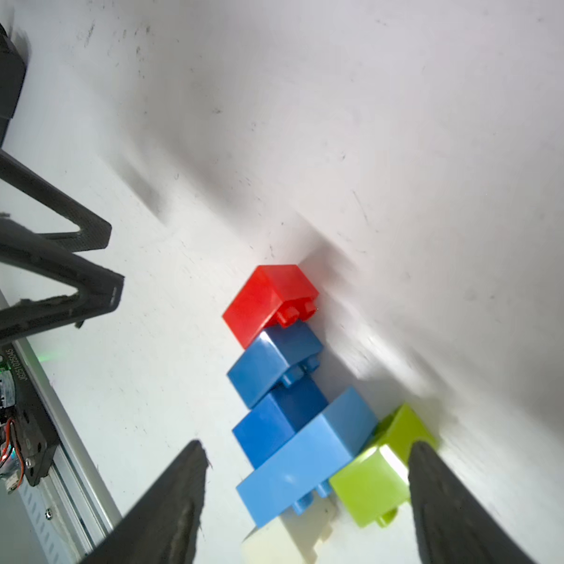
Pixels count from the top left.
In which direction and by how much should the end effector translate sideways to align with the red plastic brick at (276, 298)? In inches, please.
0.4 inches to the left
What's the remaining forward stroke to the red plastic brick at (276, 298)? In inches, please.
2.0 inches
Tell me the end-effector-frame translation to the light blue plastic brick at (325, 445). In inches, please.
0.4 inches to the right, 0.8 inches down, 0.8 inches forward
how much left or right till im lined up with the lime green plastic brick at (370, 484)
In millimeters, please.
26 millimeters to the right
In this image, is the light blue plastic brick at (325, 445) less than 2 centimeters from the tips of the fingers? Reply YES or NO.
NO
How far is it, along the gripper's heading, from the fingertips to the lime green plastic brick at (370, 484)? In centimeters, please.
1.1 centimeters
